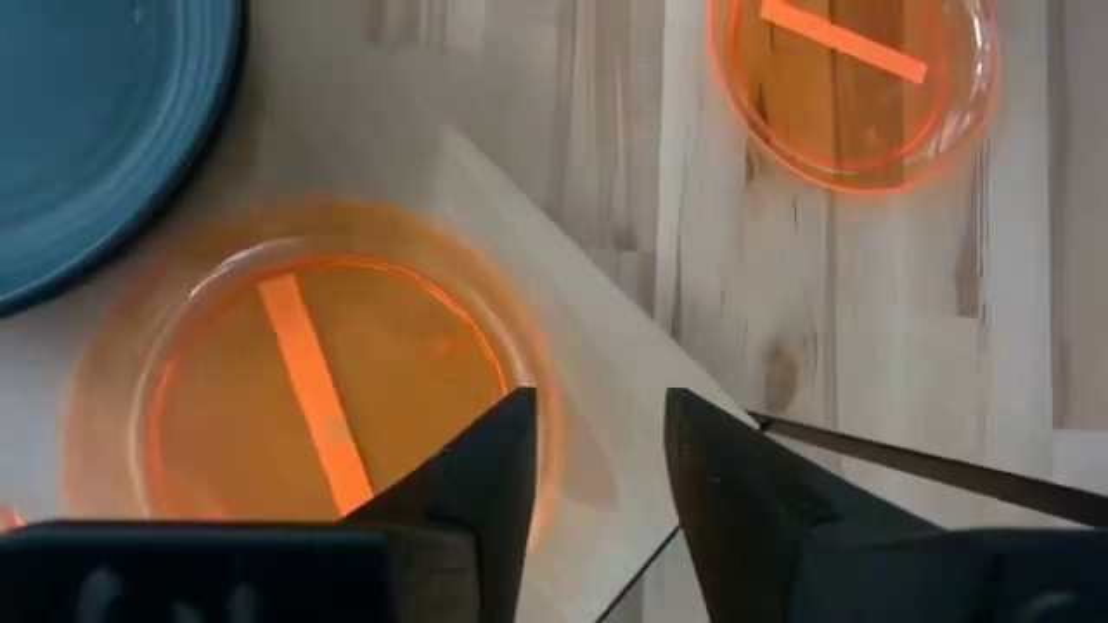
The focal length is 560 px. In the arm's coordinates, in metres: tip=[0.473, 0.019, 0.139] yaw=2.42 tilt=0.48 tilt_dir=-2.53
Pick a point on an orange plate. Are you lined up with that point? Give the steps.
Orange plate: at (321, 381)
Where the gripper would land: (555, 397)
Error right in the picture ≈ -0.082 m
Error up in the picture ≈ 0.007 m
Picture right, in the arm's axes = (cos(yaw), sin(yaw)) = (cos(2.42), sin(2.42)) = (-0.751, 0.661)
Picture up, in the arm's axes = (-sin(yaw), cos(yaw)) = (-0.661, -0.751)
Move = error right · picture right + error up · picture up = -0.082 · (-0.751, 0.661) + 0.007 · (-0.661, -0.751) = (0.057, -0.059) m
New position = tip + move = (0.473, 0.019) + (0.057, -0.059) = (0.530, -0.040) m
Distance to move = √(0.057² + (-0.059)²) = 0.082 m
Lined up (within 0.02 m)? 0.082 ≥ 0.02, so no
